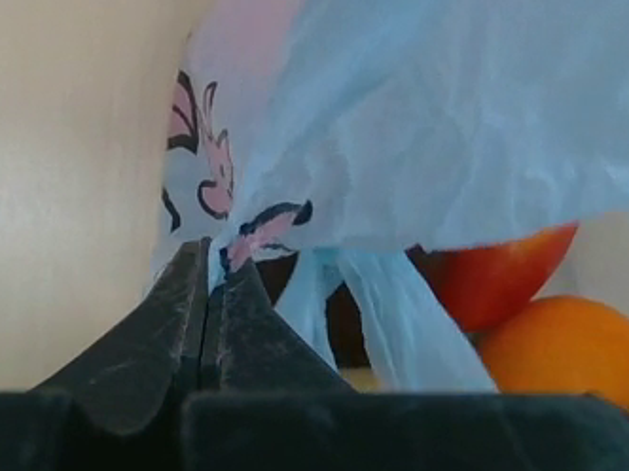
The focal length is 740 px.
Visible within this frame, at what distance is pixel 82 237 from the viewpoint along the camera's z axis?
11.85 inches

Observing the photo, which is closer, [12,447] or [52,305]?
[12,447]

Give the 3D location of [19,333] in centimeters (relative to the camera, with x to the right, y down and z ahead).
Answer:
(-11.8, 4.0, 29.1)

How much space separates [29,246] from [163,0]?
12.3cm

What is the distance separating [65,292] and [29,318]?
1.7cm

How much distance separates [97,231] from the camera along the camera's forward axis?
30.3 cm

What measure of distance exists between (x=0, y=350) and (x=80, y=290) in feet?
0.127

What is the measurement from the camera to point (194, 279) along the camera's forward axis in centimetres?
11.9

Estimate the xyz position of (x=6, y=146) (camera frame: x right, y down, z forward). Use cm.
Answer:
(-12.7, -3.6, 29.4)

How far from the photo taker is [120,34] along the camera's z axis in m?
0.312

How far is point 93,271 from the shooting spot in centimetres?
30.2

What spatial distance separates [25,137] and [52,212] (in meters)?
0.034

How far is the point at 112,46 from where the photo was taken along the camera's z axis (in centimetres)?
31.1

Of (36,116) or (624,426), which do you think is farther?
(36,116)

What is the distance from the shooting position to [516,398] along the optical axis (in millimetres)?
36

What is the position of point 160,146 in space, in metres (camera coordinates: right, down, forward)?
(-0.067, -0.039, 0.315)

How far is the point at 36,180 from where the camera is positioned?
297 millimetres

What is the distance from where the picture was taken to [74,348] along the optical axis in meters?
0.297

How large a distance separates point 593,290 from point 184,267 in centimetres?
29.0

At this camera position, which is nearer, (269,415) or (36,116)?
(269,415)

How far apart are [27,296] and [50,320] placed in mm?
14
